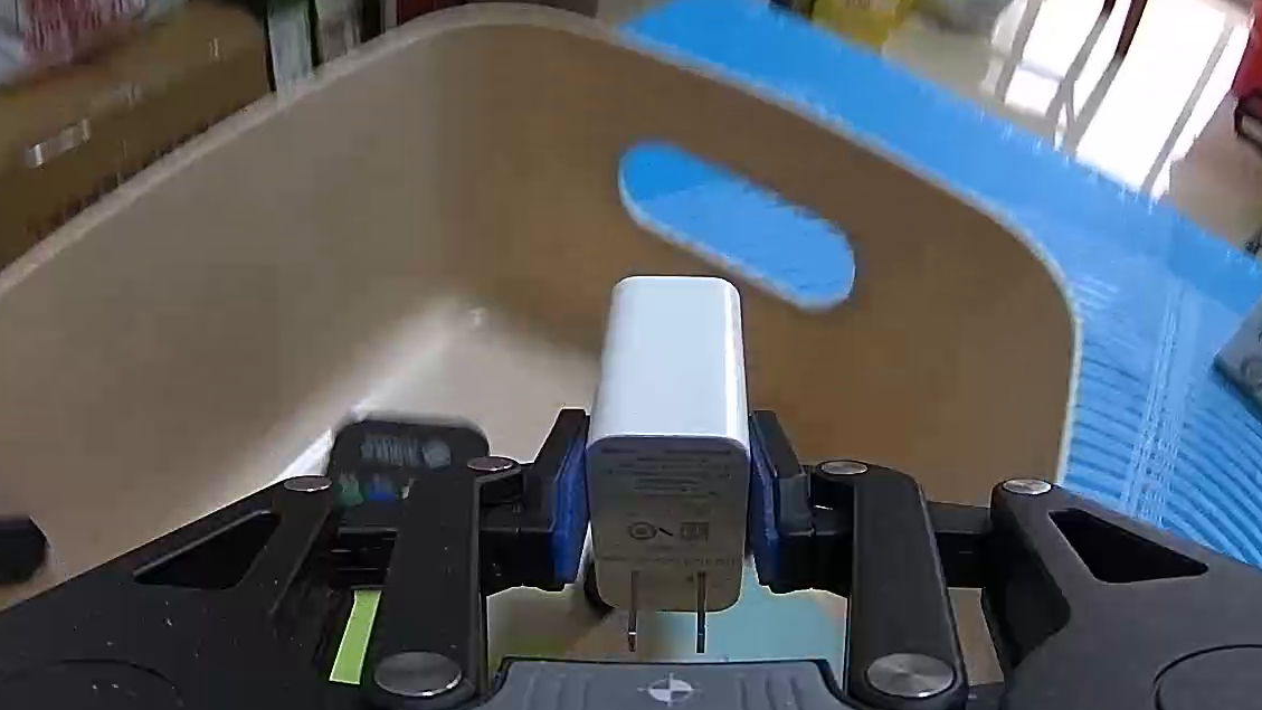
How do the tan bin and the white charger compare, which is closer to the camera?
A. the white charger
B. the tan bin

A. the white charger

Planning a pinch grasp: is the white charger narrower than the 0.053 meters finger gap?
A. No
B. Yes

B. Yes

